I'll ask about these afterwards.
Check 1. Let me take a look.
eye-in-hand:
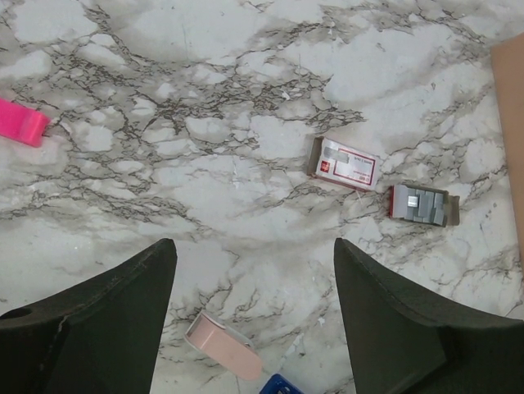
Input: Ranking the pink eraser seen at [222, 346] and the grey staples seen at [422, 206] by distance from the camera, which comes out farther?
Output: the grey staples
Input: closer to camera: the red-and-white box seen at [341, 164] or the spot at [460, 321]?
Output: the spot at [460, 321]
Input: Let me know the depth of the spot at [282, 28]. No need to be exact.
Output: 14 inches
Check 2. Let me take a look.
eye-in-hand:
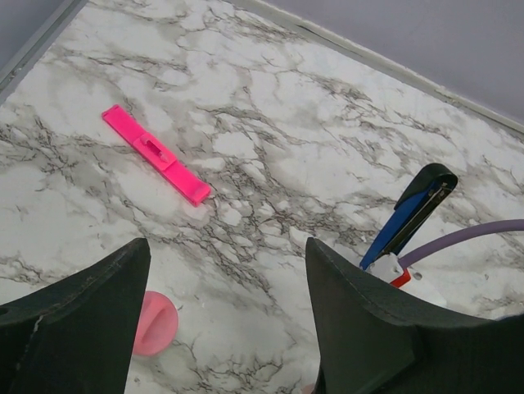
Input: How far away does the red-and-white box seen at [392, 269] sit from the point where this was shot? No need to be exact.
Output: 10 inches
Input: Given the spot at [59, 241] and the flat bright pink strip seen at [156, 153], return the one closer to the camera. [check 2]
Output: the spot at [59, 241]
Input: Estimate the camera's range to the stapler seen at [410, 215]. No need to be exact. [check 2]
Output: 14 inches
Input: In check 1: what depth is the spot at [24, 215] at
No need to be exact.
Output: 11 inches
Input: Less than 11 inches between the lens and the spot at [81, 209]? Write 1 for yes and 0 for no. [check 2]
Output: 0
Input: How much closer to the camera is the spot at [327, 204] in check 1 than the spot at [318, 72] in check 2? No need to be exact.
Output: 8 inches
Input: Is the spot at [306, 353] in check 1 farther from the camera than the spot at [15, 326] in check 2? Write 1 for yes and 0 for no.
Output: 1
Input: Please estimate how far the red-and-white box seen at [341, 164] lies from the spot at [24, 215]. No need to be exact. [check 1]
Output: 11 inches
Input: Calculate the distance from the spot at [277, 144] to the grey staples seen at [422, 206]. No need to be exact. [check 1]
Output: 7 inches
